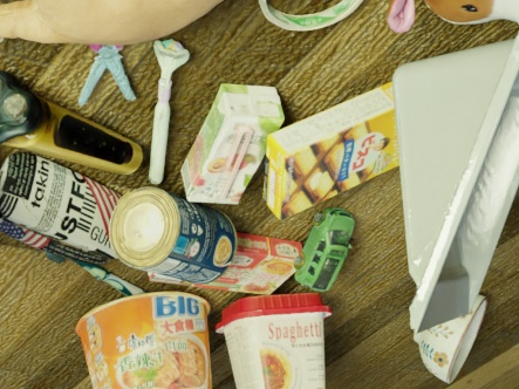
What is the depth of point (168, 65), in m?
0.898
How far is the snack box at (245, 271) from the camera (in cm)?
111.8
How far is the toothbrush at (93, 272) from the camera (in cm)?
110.6
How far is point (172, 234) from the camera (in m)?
0.952
